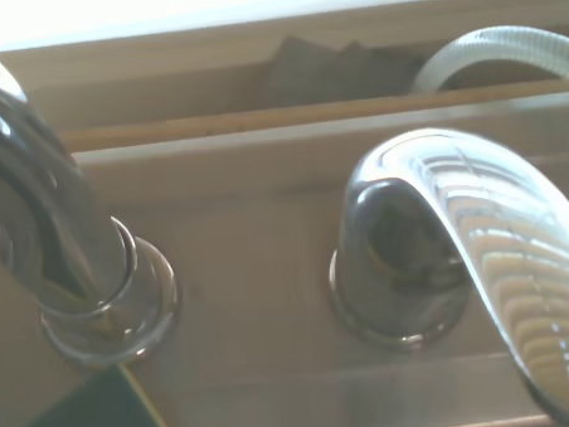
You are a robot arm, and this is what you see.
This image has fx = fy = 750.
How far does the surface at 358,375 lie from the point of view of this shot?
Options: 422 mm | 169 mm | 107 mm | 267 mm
267 mm
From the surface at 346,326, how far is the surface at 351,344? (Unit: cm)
0.6 cm.
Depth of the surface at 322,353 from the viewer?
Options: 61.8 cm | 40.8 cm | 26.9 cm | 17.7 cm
26.9 cm
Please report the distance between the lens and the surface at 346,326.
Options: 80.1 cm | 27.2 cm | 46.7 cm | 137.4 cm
27.2 cm
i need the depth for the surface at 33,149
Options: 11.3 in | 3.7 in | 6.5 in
6.5 in
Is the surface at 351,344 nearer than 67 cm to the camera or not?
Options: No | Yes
Yes
